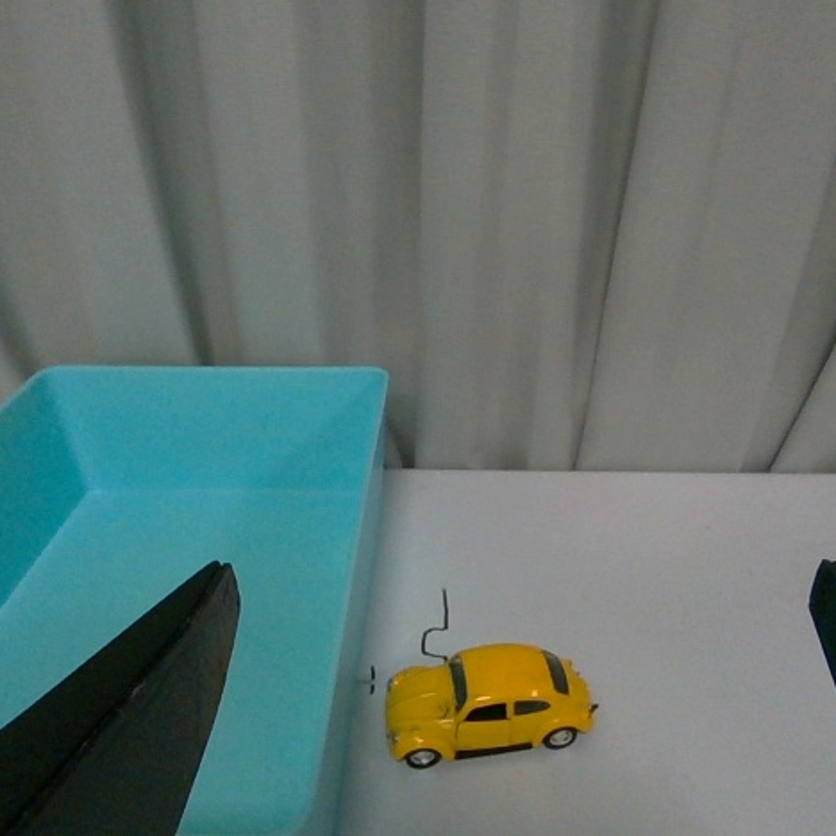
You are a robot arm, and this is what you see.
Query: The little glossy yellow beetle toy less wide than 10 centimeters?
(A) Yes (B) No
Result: (A)
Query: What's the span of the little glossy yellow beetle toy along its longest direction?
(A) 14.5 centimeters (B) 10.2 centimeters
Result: (B)
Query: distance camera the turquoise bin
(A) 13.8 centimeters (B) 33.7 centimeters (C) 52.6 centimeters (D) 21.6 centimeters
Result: (C)
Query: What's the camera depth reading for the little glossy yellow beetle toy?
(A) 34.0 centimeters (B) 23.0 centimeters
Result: (A)
